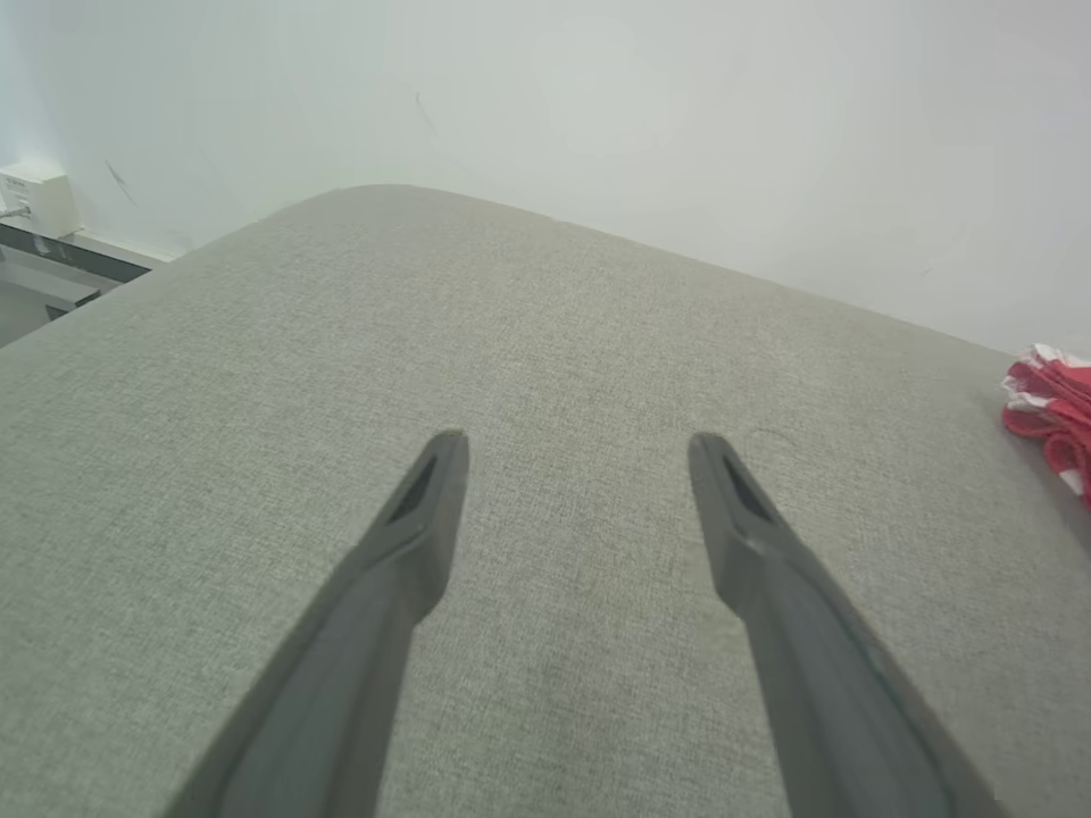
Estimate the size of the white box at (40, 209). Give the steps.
Actual size ≈ 10.5 cm
Edges: (27, 162), (48, 235)
Size in pixels = √((48 - 27)² + (235 - 162)²) = 76 px
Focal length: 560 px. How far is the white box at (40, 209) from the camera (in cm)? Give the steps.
Distance from the camera = focal length × actual size / size in pixels = 560 × 10.5 / 76 = 77.4 cm
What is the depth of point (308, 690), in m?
0.059
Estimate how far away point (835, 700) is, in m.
0.060
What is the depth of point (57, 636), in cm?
15.6
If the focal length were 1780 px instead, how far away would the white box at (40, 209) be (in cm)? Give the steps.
Distance from the camera = focal length × actual size / size in pixels = 1780 × 10.5 / 76 = 245.9 cm
